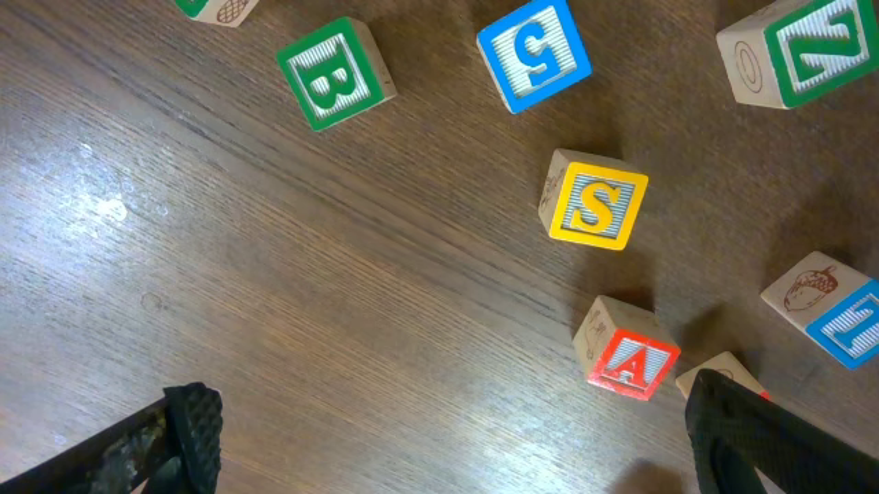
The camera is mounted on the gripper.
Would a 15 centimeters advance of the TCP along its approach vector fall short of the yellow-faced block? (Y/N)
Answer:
N
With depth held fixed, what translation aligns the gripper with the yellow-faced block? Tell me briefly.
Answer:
The move is 5.7 centimeters right and 1.9 centimeters up.
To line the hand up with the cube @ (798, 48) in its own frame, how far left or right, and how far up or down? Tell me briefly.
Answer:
Go 11.6 centimeters right and 6.7 centimeters up.
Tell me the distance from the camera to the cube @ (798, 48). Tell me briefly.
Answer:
Looks like 14.2 centimeters.
